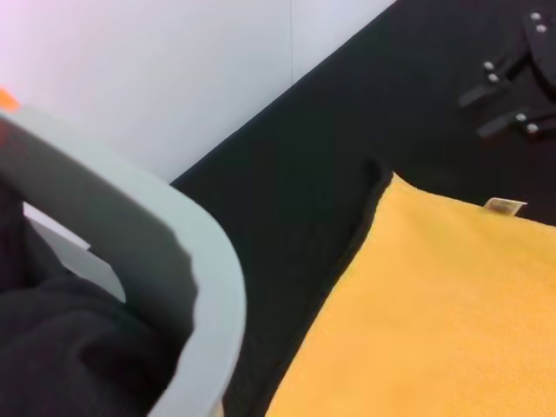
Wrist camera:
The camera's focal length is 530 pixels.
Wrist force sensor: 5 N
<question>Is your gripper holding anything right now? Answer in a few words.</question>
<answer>No, nothing.</answer>
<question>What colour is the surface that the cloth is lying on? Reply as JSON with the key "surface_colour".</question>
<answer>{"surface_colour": "black"}</answer>
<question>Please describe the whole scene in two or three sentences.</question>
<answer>A yellow cloth with a small tag on its edge lies on a black surface. To the left is a grey, curved-rim container with dark fabric inside, and a pale wall is behind. Dark gripper-like parts with metal screws show at the upper right.</answer>
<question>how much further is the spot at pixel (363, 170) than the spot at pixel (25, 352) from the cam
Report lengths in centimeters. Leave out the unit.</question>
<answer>31.2</answer>
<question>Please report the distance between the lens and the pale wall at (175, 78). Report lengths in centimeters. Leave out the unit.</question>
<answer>40.2</answer>
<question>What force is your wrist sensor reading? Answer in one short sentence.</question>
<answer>The wrist force sensor reads 5 N.</answer>
